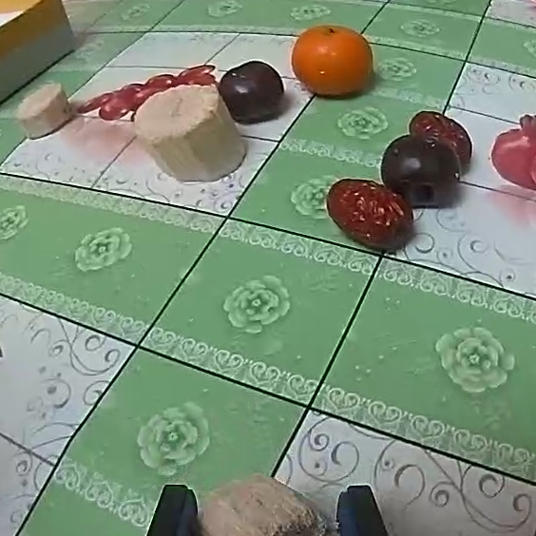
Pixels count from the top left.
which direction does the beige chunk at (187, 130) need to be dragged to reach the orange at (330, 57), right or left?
Right
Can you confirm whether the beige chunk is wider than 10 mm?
Yep
